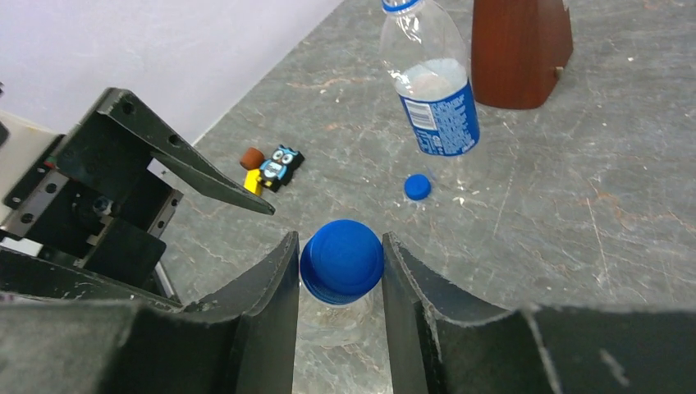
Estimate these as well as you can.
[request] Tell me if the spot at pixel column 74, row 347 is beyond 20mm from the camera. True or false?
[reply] True
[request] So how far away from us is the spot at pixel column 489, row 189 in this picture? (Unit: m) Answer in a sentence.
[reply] The distance from the camera to the spot at pixel column 489, row 189 is 0.383m.
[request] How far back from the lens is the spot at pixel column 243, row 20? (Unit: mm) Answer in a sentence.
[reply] The camera is separated from the spot at pixel column 243, row 20 by 727mm.
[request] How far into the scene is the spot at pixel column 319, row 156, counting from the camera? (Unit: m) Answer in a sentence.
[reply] The spot at pixel column 319, row 156 lies at roughly 0.526m from the camera.
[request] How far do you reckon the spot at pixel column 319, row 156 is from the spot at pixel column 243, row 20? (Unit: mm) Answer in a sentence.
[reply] distance from the spot at pixel column 319, row 156 to the spot at pixel column 243, row 20 is roughly 403mm
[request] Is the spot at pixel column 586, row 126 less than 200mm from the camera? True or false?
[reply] False
